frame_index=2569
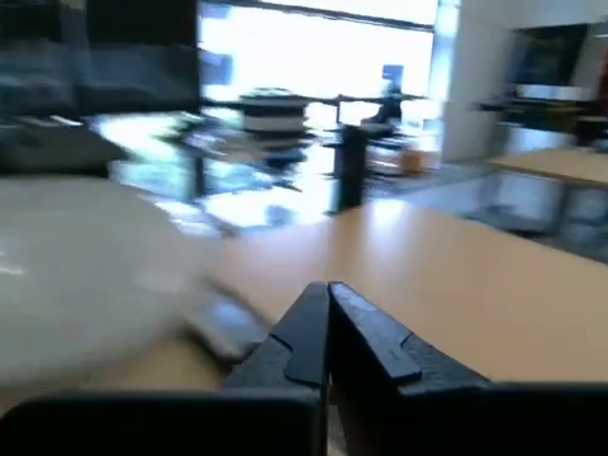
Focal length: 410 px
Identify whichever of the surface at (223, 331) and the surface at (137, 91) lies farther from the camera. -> surface at (137, 91)
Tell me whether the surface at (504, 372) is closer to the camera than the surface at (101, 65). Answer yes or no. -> yes
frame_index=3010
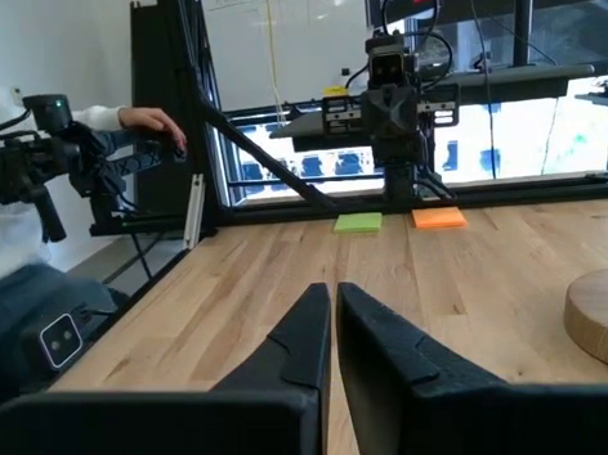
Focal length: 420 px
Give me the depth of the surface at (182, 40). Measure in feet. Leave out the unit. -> 2
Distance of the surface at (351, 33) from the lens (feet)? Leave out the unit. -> 9
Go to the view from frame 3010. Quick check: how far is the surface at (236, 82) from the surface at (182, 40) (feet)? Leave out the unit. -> 8
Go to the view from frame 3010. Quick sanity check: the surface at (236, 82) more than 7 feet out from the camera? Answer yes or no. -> yes
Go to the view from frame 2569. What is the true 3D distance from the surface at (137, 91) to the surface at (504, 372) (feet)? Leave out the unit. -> 10
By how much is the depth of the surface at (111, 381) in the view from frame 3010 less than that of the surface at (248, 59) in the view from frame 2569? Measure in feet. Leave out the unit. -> 9
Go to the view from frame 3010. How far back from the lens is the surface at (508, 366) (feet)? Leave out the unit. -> 1
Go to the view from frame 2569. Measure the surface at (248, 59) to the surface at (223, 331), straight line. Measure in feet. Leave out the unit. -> 10
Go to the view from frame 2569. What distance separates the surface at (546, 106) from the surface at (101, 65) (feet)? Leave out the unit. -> 10
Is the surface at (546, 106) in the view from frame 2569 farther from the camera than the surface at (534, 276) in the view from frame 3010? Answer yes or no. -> yes
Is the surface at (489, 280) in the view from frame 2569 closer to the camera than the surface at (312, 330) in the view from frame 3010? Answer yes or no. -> no
